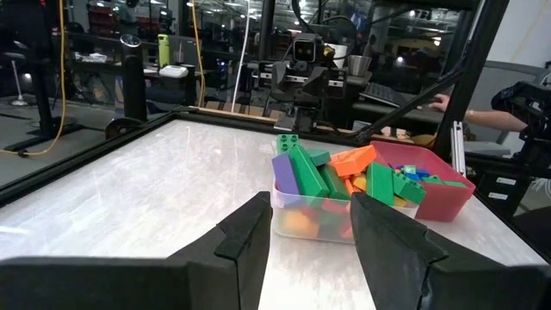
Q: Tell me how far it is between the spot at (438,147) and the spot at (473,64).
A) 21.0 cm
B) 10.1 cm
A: A) 21.0 cm
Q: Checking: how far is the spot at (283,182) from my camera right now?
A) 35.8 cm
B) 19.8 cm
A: A) 35.8 cm
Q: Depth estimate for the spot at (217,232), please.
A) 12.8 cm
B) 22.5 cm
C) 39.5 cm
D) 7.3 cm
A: D) 7.3 cm
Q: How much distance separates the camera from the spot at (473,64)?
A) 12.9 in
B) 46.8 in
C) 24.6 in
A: C) 24.6 in
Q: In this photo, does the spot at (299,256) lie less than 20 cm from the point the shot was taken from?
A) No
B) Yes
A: A) No
